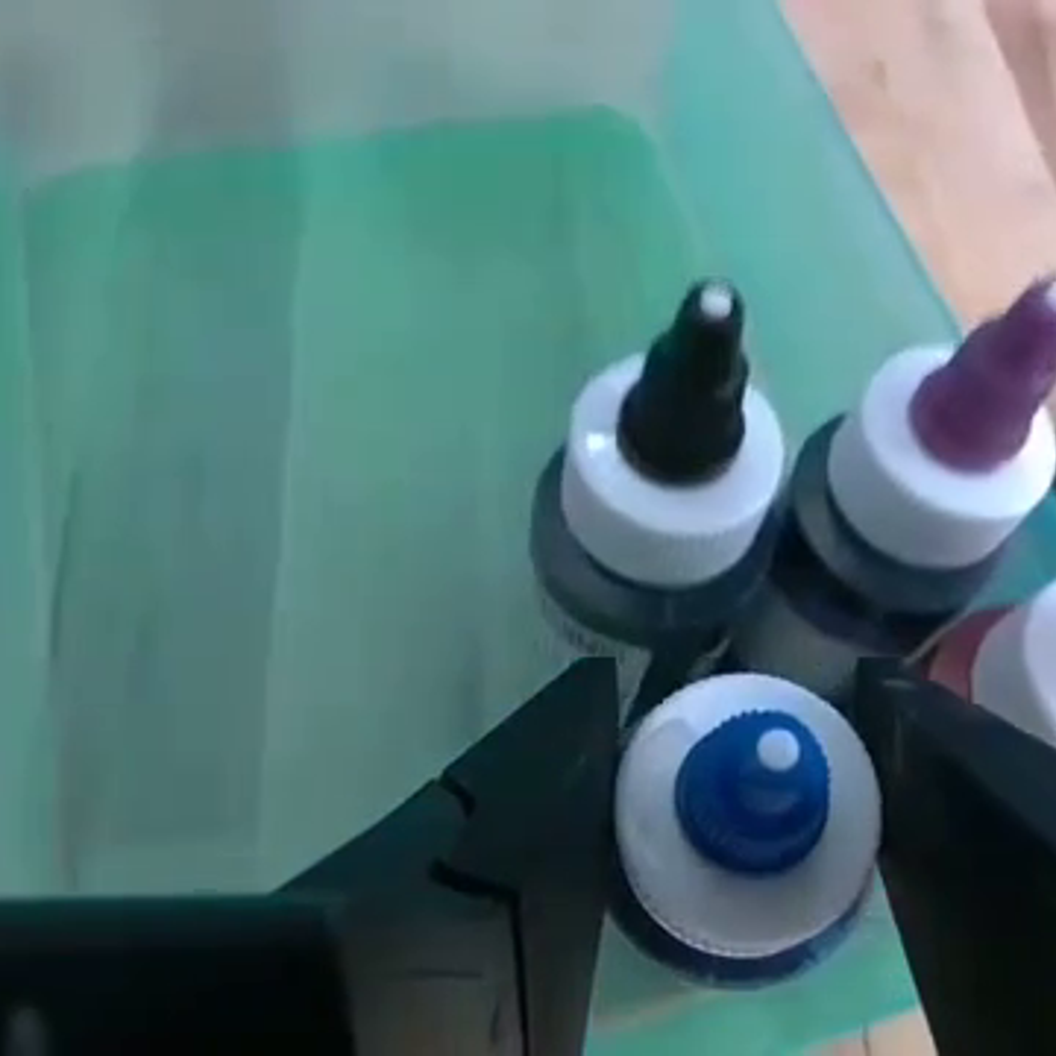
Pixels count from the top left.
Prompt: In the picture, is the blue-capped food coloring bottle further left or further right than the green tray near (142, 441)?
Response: Right

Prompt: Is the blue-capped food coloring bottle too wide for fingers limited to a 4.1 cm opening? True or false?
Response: False

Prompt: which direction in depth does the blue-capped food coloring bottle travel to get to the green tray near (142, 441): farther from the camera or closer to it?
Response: Farther

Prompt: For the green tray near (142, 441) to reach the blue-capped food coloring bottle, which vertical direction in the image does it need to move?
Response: Down

